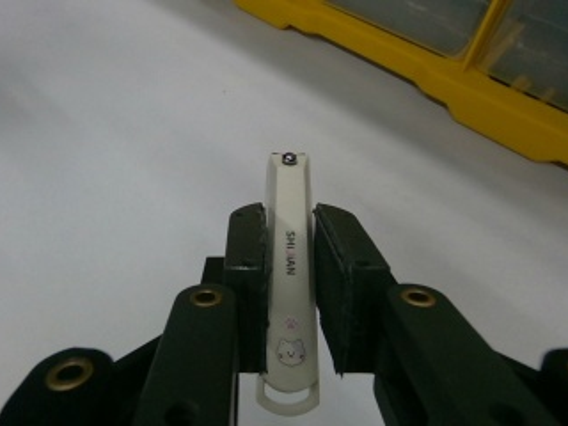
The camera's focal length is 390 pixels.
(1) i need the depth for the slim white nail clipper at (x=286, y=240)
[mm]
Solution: 90
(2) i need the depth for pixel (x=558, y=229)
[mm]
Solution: 197
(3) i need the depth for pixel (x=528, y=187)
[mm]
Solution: 210
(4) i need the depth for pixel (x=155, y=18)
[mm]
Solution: 298
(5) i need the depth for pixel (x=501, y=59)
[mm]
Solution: 210
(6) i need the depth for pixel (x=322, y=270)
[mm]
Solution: 87
